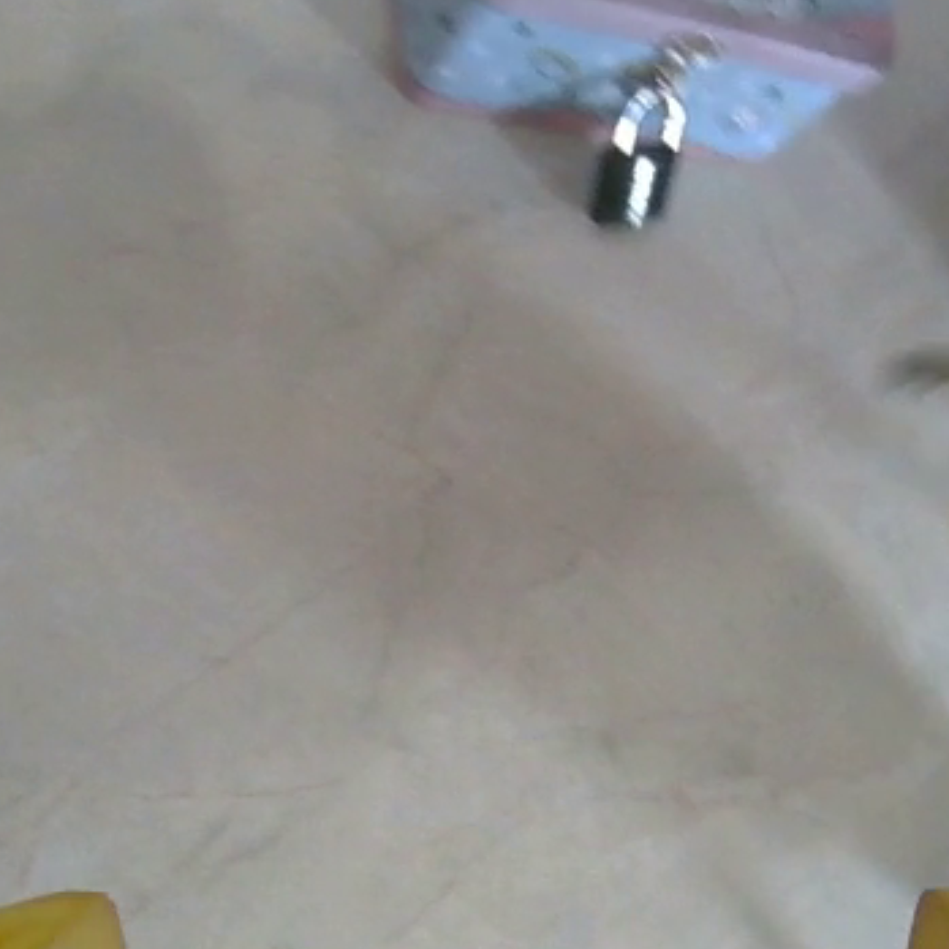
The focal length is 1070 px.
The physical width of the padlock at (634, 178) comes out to 2.7 centimetres.
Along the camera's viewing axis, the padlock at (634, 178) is 39.4 centimetres out.
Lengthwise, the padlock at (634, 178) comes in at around 5.2 centimetres.
